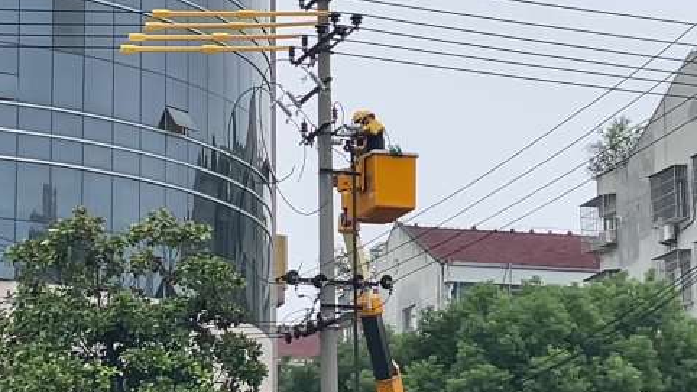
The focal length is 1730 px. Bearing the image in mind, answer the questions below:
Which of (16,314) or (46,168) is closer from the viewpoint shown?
(16,314)

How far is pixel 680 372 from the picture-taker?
35857 mm

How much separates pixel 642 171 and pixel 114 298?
106 feet

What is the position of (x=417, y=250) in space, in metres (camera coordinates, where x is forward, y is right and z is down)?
(60.44, 2.40, 1.92)

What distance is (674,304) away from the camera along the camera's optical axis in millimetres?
37572

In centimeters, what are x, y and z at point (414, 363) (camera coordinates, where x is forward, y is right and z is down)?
(3724, 142, 361)

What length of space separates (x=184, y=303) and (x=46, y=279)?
1.82 m

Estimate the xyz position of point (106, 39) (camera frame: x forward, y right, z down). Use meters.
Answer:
(31.02, -4.34, -2.80)

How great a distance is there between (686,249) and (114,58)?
21.8 m

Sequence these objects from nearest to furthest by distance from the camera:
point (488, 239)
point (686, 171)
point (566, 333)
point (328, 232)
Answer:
point (328, 232) → point (566, 333) → point (686, 171) → point (488, 239)

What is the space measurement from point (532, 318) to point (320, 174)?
55.7ft

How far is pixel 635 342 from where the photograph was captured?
35712mm

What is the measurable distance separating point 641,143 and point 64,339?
109ft

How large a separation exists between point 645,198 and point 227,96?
20106 mm

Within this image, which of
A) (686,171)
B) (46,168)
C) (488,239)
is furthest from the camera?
(488,239)

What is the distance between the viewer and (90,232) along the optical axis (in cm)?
2114

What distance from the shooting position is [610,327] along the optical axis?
1439 inches

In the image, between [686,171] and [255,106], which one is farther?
[686,171]

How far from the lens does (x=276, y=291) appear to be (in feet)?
125

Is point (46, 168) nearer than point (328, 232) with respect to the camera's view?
No

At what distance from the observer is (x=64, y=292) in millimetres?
20670

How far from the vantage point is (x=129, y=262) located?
2116 cm

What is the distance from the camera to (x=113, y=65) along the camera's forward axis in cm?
3124
